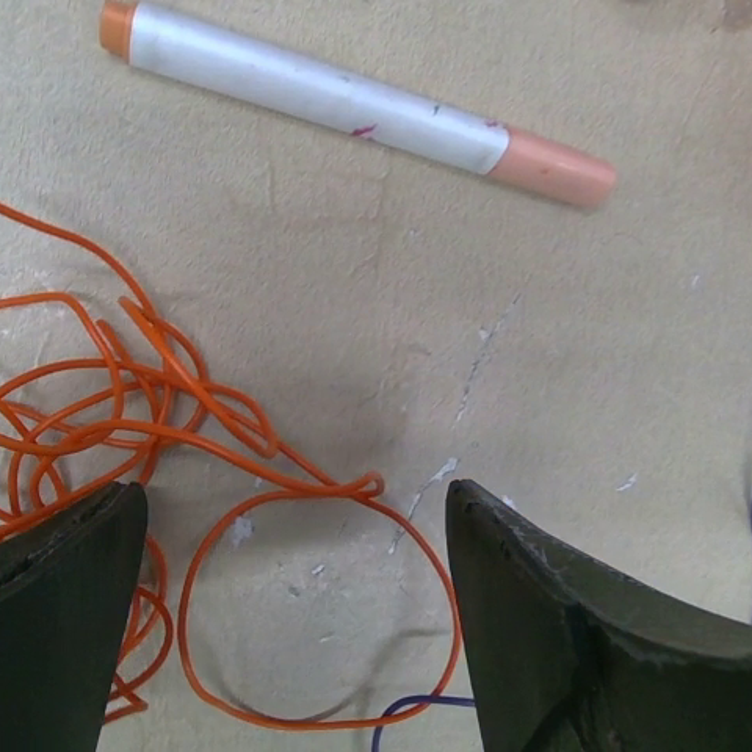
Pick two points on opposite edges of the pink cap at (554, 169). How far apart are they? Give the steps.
True size ≈ 1.2 cm
Opposite edges: (546, 195), (562, 146)
Apparent size = √((562 - 546)² + (195 - 146)²) = 52 px
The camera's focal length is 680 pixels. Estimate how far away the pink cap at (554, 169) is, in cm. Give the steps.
Distance = focal length · true size / apparent size = 680 · 1.2 / 52 = 15.7 cm
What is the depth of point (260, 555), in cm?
17.0
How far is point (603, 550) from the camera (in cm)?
19.1
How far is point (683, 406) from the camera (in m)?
0.19
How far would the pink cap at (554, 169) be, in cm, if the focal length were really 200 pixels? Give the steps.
Distance = focal length · true size / apparent size = 200 · 1.2 / 52 = 4.6 cm
